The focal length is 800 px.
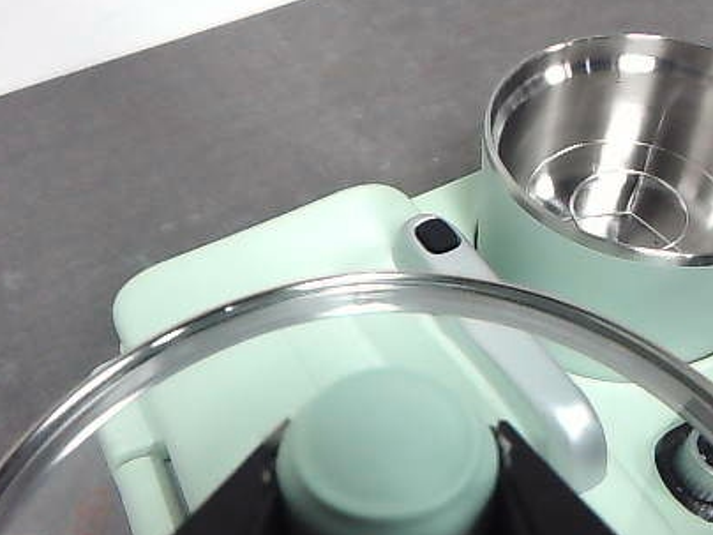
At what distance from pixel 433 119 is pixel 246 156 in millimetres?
144

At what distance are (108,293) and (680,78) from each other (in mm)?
360

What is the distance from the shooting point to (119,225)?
552 millimetres

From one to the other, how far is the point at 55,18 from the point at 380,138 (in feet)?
0.890

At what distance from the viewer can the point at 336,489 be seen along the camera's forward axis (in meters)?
0.094

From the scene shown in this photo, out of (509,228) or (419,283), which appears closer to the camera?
(419,283)

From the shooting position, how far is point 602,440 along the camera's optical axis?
30.2 centimetres

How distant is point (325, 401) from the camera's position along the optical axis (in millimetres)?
106

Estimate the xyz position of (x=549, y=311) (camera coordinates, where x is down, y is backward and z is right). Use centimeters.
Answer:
(1.0, -17.6, 4.3)

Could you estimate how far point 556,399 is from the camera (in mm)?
300

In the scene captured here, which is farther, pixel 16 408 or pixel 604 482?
pixel 16 408

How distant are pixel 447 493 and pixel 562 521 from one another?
0.044 ft

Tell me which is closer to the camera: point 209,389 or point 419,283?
point 419,283

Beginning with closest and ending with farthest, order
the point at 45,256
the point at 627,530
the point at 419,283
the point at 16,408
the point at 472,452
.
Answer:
the point at 472,452 → the point at 419,283 → the point at 627,530 → the point at 16,408 → the point at 45,256

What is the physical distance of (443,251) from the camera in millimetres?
352

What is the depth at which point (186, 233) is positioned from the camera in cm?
54.2

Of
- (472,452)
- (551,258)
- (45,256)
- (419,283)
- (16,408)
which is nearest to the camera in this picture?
(472,452)

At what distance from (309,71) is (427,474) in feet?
1.933

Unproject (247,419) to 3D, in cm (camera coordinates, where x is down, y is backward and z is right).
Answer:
(6.6, -34.9, -4.7)

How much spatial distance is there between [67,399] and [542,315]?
0.333 ft

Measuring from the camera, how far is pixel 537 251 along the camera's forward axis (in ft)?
1.173

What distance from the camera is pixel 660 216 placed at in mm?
425

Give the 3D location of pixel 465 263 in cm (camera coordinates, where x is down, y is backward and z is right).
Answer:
(-0.2, -34.7, 4.7)
